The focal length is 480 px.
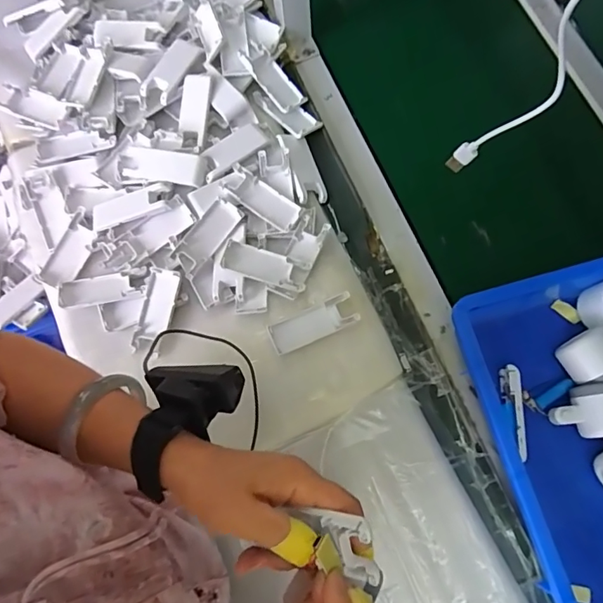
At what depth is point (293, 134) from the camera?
24.92 inches

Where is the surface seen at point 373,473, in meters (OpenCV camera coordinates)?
(0.080, 0.191, 0.520)

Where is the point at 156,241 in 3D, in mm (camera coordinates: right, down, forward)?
(-173, -71, 586)

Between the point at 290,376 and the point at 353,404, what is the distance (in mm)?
79

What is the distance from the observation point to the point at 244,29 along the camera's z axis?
674 mm

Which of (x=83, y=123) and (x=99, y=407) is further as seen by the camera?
(x=83, y=123)

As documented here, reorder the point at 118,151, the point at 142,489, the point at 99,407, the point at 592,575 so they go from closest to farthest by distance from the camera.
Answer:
the point at 142,489 < the point at 99,407 < the point at 592,575 < the point at 118,151

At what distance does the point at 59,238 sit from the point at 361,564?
1.711 ft

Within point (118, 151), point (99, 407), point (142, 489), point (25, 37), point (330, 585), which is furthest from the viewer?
point (25, 37)

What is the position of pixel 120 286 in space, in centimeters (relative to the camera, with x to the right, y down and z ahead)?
(-21.8, -1.7, 58.9)

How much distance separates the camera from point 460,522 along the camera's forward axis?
1.619 feet

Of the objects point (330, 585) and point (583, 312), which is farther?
point (583, 312)

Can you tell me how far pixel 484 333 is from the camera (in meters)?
0.544

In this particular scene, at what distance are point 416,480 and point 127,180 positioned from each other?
0.492 m

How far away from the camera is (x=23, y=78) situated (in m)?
0.669

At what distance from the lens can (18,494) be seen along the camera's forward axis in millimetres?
250

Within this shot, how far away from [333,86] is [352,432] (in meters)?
0.465

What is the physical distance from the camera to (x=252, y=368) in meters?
0.547

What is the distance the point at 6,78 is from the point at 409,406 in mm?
690

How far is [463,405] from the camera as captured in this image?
0.536 m

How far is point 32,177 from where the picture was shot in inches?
24.44

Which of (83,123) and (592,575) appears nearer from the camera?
(592,575)

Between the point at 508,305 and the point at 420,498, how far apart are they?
0.753ft
